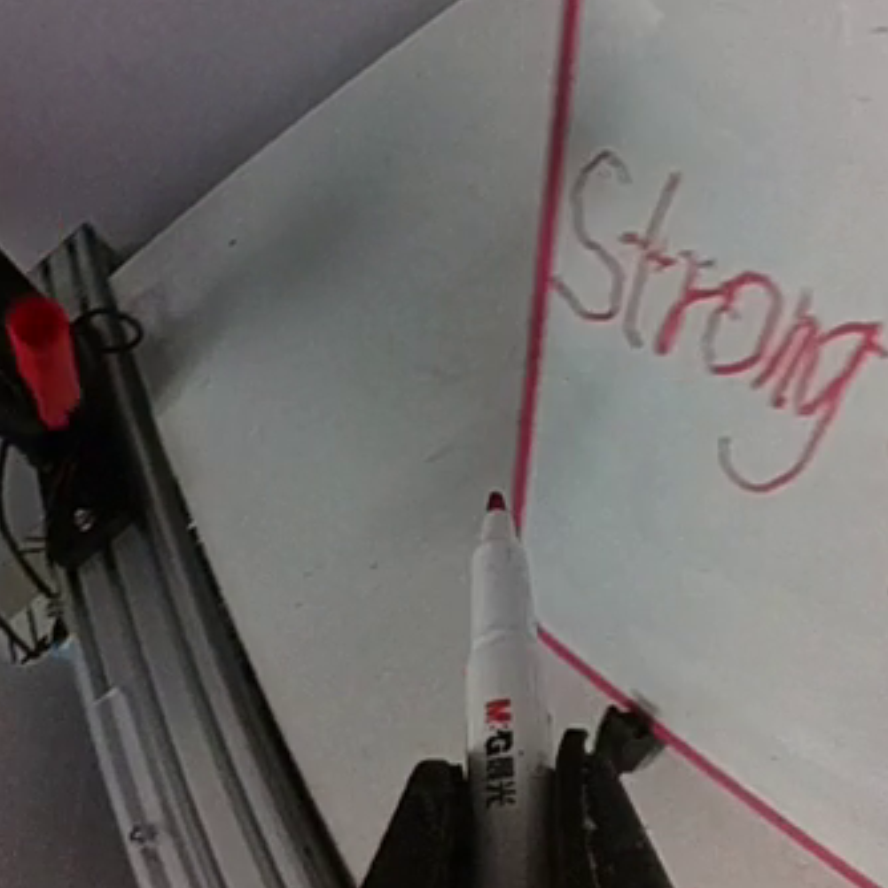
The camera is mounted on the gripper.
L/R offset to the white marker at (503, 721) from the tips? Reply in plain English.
Probably 0.003 m left.
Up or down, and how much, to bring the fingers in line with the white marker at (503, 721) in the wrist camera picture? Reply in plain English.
Approximately 0.006 m up.
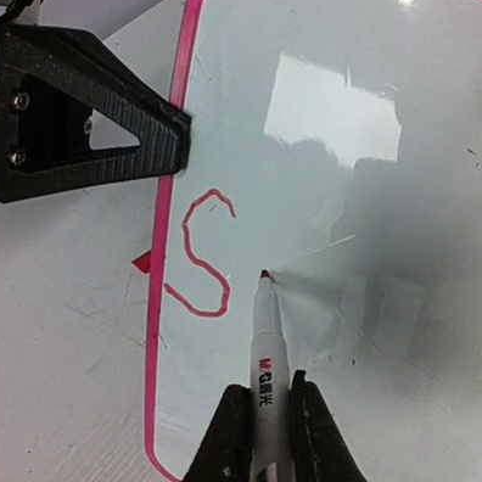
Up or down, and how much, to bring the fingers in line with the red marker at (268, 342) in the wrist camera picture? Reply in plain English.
Approximately 0.006 m up.
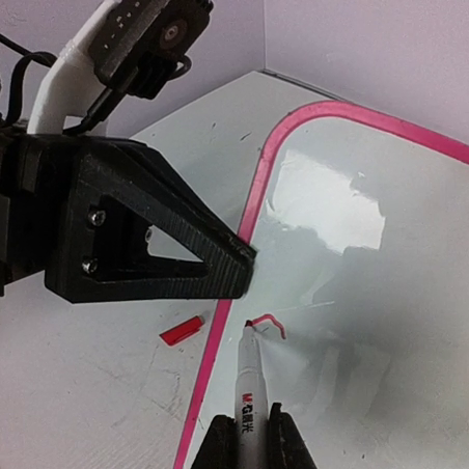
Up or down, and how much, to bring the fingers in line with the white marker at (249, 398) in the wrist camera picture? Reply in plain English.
Approximately 0.005 m up.
